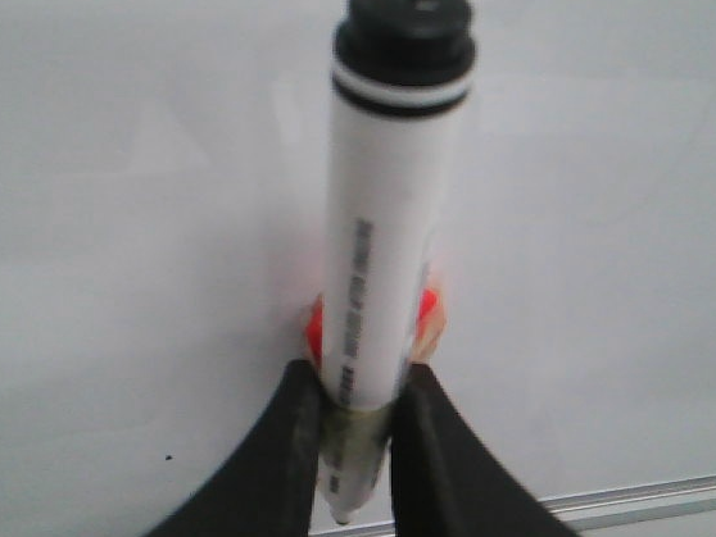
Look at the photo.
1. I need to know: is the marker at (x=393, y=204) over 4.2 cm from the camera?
Yep.
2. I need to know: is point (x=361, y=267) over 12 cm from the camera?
Nope.
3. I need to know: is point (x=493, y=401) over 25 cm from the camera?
Nope.
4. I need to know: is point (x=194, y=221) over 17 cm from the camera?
Nope.
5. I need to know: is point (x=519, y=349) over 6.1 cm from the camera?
Yep.
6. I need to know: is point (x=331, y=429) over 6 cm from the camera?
Yep.
